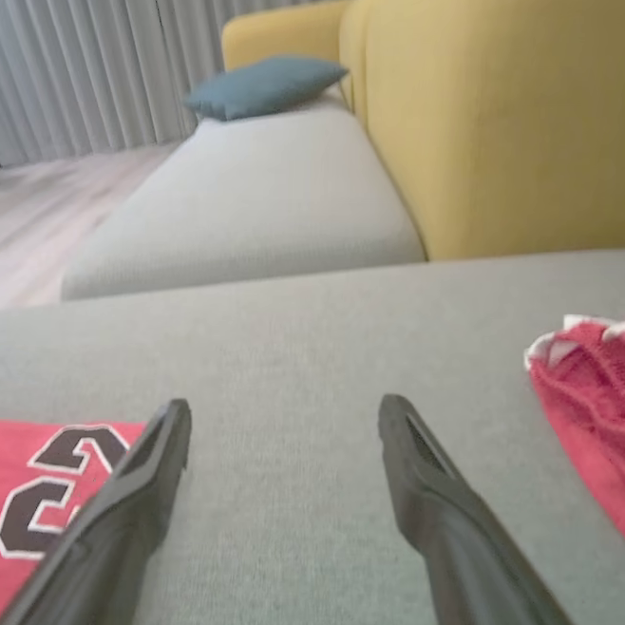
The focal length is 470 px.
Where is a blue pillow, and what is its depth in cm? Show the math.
Pixel: (267, 86)
Edges: (194, 111), (337, 64)
Size in the image = √((337 - 194)² + (111 - 64)²) = 151 px
Real size ≈ 53.4 cm
Distance from the camera = focal length × real size / size in the image = 470 × 53.4 / 151 = 166.2 cm
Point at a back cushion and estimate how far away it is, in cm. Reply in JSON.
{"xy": [555, 103], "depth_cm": 47.2}
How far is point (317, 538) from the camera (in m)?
0.235
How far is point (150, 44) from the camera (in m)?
3.203
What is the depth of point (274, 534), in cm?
23.9
